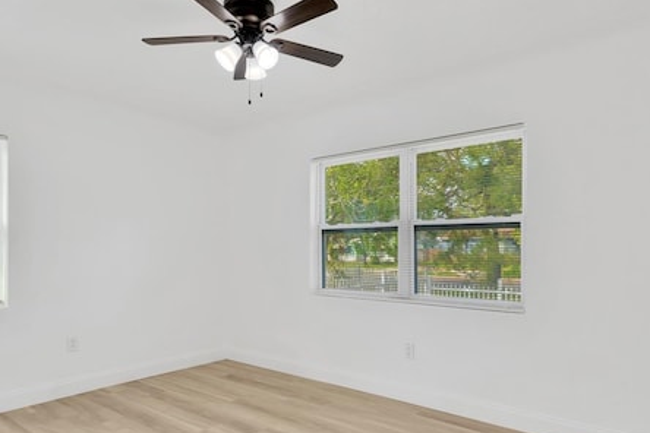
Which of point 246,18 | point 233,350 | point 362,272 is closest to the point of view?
point 246,18

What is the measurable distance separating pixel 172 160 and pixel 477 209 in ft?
9.84

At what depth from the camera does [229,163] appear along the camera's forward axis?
5154mm

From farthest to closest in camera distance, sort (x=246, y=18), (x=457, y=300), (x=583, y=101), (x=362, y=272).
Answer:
(x=362, y=272)
(x=457, y=300)
(x=583, y=101)
(x=246, y=18)

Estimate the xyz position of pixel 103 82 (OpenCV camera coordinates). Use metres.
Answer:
(-1.73, -1.03, 3.69)

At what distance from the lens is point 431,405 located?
340 centimetres

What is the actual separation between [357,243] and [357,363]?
106cm

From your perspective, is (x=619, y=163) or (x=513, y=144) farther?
(x=513, y=144)

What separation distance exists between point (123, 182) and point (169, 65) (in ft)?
4.61

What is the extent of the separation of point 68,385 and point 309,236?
2404 millimetres

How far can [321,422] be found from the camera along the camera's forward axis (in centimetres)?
315

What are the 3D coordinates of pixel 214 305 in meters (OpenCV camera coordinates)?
(-1.20, 0.98, 4.96)

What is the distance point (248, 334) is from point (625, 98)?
3823 mm

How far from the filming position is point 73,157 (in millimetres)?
3916

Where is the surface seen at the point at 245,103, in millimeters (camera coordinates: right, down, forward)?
(-707, -993, 4168)

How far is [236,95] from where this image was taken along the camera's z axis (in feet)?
13.0

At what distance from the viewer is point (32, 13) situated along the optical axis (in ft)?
8.68

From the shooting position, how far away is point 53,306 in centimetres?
370

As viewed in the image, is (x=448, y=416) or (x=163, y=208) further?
(x=163, y=208)

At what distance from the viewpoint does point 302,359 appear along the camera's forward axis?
431 cm

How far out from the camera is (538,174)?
3.06 m

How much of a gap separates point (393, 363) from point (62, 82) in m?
3.44

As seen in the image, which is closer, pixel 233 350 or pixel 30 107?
pixel 30 107
